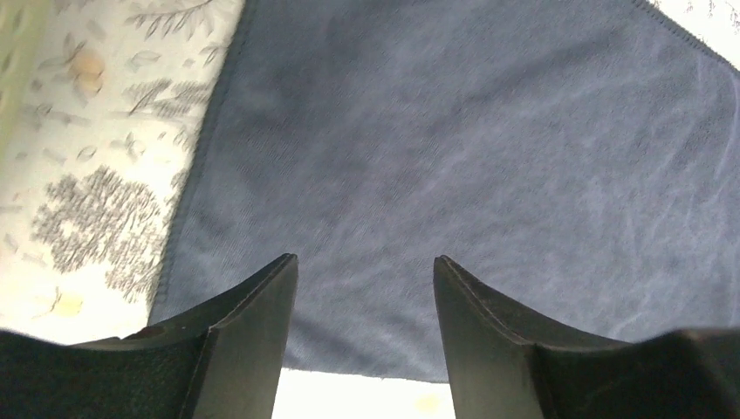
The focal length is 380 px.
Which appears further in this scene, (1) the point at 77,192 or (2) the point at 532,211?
(2) the point at 532,211

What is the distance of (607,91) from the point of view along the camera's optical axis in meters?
0.233

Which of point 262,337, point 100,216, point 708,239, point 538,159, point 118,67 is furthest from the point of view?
point 708,239

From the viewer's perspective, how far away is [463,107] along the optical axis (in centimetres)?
20.8

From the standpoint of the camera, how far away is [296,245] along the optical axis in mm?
211

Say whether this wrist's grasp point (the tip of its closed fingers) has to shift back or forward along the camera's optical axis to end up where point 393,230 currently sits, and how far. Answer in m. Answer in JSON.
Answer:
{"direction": "forward", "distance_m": 0.077}

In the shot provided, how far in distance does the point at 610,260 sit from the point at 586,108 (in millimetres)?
136

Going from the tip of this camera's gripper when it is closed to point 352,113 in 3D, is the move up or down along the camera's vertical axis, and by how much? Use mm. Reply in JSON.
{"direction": "up", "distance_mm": 70}

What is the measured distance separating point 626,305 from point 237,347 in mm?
360

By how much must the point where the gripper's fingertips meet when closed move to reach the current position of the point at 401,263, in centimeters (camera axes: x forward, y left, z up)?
(8.9, -2.2, -1.2)

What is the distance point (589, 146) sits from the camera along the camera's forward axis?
0.805 feet

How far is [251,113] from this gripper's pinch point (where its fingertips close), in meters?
0.090

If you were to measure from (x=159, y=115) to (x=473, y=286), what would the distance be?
0.151 meters

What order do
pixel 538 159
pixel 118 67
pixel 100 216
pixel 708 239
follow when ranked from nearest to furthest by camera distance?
1. pixel 118 67
2. pixel 100 216
3. pixel 538 159
4. pixel 708 239

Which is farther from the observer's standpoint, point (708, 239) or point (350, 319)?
point (708, 239)

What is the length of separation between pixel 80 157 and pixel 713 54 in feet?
1.219

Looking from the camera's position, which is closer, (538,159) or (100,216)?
(100,216)

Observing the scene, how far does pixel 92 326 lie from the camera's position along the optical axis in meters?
0.194

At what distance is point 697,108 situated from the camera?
26.1 centimetres

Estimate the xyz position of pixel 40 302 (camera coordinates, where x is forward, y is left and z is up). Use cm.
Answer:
(18.1, 16.2, -4.4)

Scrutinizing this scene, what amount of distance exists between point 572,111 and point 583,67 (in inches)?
1.00

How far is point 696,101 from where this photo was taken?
25.8 centimetres

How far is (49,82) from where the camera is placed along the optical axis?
14.9 centimetres

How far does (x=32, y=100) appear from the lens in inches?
5.90

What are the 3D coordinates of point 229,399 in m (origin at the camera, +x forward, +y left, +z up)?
(0.078, 0.030, -0.039)

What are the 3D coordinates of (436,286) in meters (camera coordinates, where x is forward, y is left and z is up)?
(0.144, -0.025, -0.028)

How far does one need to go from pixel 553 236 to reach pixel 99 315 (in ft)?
0.936
